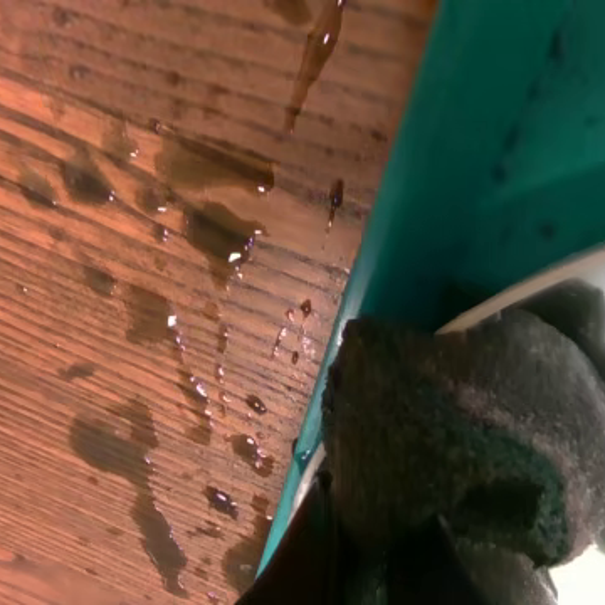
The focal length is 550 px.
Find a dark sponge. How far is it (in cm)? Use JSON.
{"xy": [471, 436], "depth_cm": 7.3}
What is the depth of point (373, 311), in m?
0.100
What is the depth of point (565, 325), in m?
0.089
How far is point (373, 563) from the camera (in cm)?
6.8
